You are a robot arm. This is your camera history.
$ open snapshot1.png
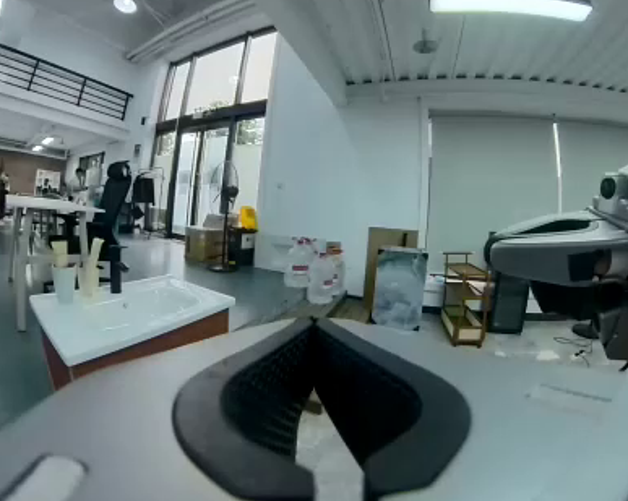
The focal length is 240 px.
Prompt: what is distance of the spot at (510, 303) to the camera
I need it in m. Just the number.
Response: 2.24

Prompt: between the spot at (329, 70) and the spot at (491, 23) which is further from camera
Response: spot at (329, 70)

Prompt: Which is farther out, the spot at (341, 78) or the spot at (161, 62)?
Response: spot at (161, 62)

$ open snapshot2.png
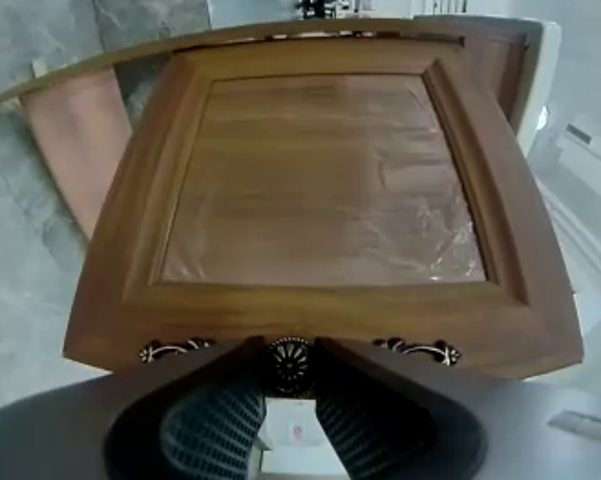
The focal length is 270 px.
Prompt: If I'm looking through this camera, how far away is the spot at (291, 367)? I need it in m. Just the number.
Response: 0.10

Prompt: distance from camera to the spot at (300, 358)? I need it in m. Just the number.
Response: 0.10

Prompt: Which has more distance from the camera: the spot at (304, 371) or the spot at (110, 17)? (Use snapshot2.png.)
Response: spot at (110, 17)

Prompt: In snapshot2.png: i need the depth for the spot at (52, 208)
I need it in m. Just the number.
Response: 0.41

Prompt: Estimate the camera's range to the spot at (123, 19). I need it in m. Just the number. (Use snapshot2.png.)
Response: 0.47

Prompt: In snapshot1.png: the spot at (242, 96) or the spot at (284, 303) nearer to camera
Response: spot at (284, 303)

